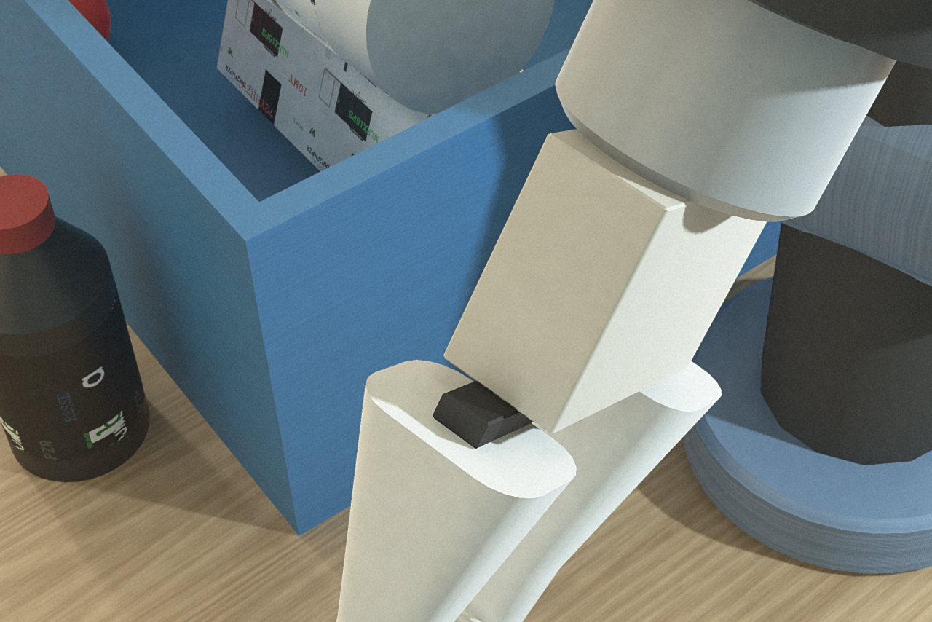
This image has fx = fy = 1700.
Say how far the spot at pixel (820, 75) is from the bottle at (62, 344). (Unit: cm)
42.7

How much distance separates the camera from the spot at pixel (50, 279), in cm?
64.6

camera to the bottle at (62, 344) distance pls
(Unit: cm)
65.8

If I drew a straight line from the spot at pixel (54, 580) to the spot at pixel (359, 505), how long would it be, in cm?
39.3

